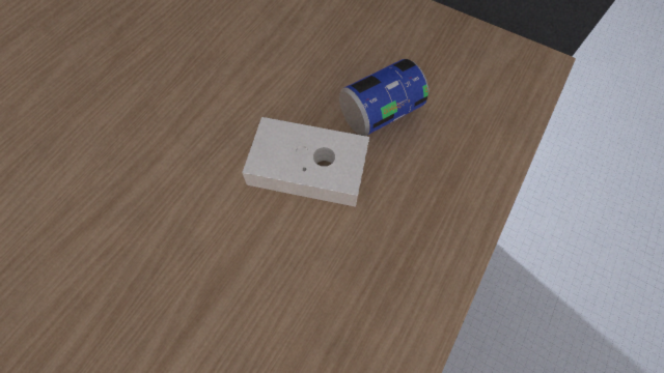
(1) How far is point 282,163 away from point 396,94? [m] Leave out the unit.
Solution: 0.180
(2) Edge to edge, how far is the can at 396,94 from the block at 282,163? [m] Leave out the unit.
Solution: 0.009
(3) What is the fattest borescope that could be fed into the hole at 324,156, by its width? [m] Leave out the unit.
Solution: 0.030
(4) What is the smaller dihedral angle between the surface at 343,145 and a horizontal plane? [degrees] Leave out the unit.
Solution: 0
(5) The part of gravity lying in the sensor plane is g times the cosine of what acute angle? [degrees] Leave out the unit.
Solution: 64
